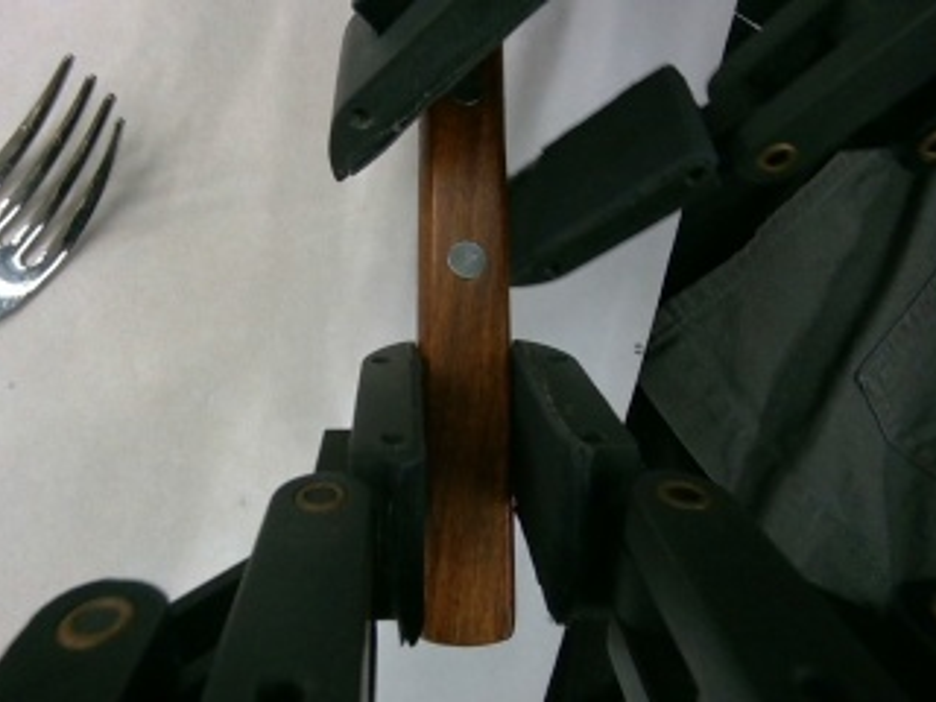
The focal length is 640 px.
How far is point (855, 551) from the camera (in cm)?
23.1
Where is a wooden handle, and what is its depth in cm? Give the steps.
Position in the image: (460, 299)
Endpoints: (460, 101), (469, 645)
Size in pixels = √((469 − 460)² + (645 − 101)²) = 544 px
Real size ≈ 7.5 cm
Depth = focal length × real size / size in pixels = 640 × 7.5 / 544 = 8.8 cm
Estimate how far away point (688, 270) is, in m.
0.236
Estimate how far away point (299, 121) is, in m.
0.149
